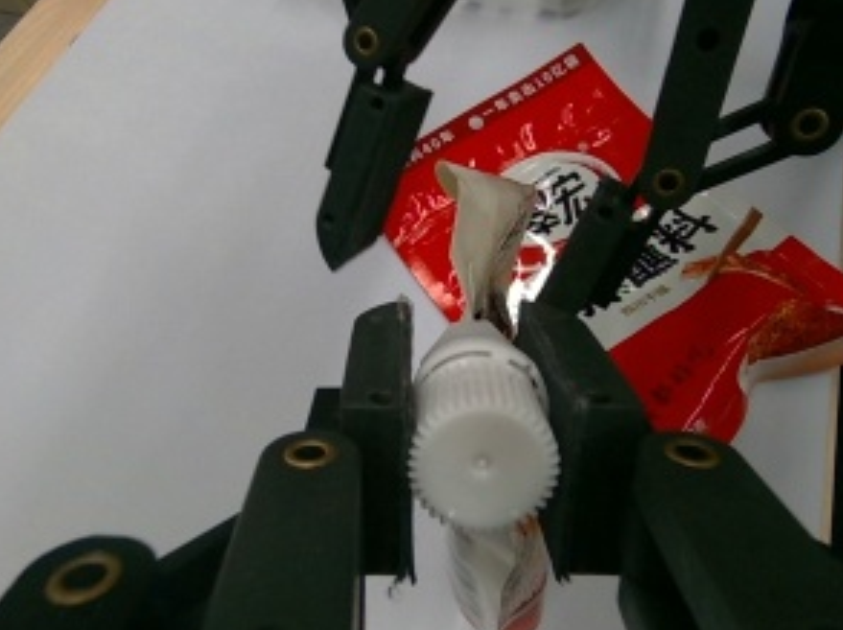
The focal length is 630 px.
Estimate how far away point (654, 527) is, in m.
0.065
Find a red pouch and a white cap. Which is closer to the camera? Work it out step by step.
Red pouch: at (712, 326), depth ≈ 26.7 cm
White cap: at (481, 458), depth ≈ 8.0 cm
Compare the depths: 8.0 < 26.7
Answer: white cap
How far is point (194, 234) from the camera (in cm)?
34.8
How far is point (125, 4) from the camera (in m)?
0.454
